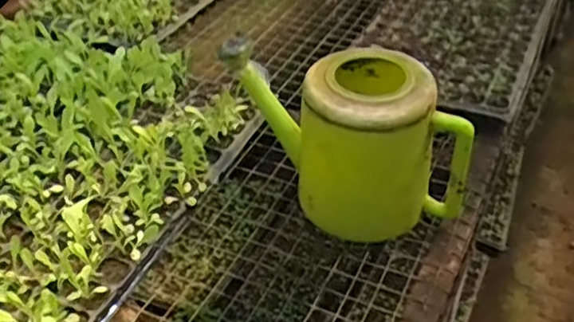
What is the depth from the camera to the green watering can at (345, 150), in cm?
71.6
